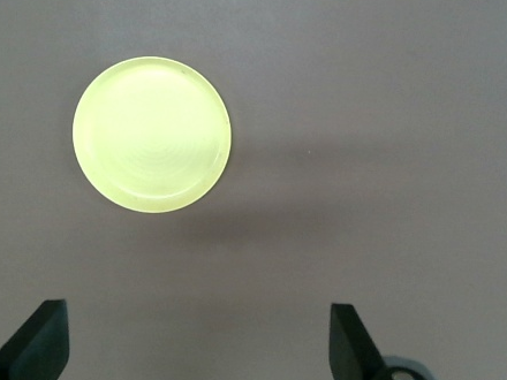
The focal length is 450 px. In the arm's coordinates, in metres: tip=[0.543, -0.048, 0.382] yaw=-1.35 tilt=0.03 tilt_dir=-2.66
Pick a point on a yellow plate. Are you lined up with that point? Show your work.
Yellow plate: pixel (151, 120)
Spot straight below the gripper: (217, 153)
Gap right in the image ≈ -0.078 m
Gap up in the image ≈ 0.041 m
Image right, in the arm's axes = (cos(yaw), sin(yaw)) = (cos(-1.35), sin(-1.35)) = (0.219, -0.976)
Image up, in the arm's axes = (-sin(yaw), cos(yaw)) = (0.976, 0.219)
Move = gap right · image right + gap up · image up = -0.078 · (0.219, -0.976) + 0.041 · (0.976, 0.219) = (0.023, 0.085) m
Target = tip + move = (0.543, -0.048) + (0.023, 0.085) = (0.566, 0.037) m
Length of the move = √(0.023² + 0.085²) = 0.088 m
Lined up (within 0.02 m)? 0.088 ≥ 0.02, so no
